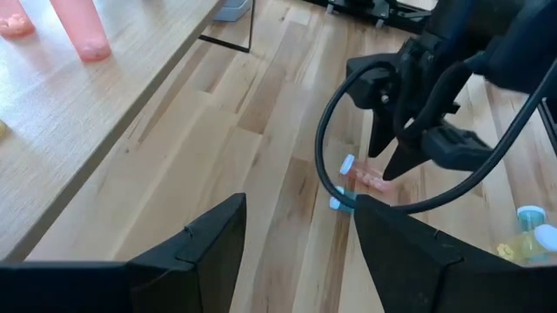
In the wrist camera image, what side-to-side and up-down translation aligns the tool tip with the pink bottle near (78, 16)?
(A) 5.5 inches right, then 3.2 inches down (B) 5.5 inches left, then 3.2 inches up (C) 5.5 inches right, then 3.2 inches up (D) 5.5 inches left, then 3.2 inches down
(B) 5.5 inches left, then 3.2 inches up
In the wrist camera image, what side-to-side and up-down translation aligns the tool tip with the yellow bottle near (534, 243)?
(A) 10.0 inches left, then 5.0 inches down (B) 10.0 inches left, then 5.0 inches up (C) 10.0 inches right, then 5.0 inches down (D) 10.0 inches right, then 5.0 inches up
(C) 10.0 inches right, then 5.0 inches down
Determine the axial distance between the fingertips and the pink bottle near (78, 16).
(A) 5.7 inches (B) 4.1 inches
(B) 4.1 inches
How big is the sideways gap from the hand to the white cap near (349, 161), and which way?
(A) 3.0 inches left (B) 3.0 inches right
(B) 3.0 inches right
Along the gripper's axis, how far is the yellow bottle near (534, 243) ahead of the jaws?
(A) 11.9 inches (B) 5.8 inches
(B) 5.8 inches
Along the approach direction, how far is the white cap near (349, 161) past the fingertips?
(A) 9.5 inches (B) 20.0 inches
(A) 9.5 inches
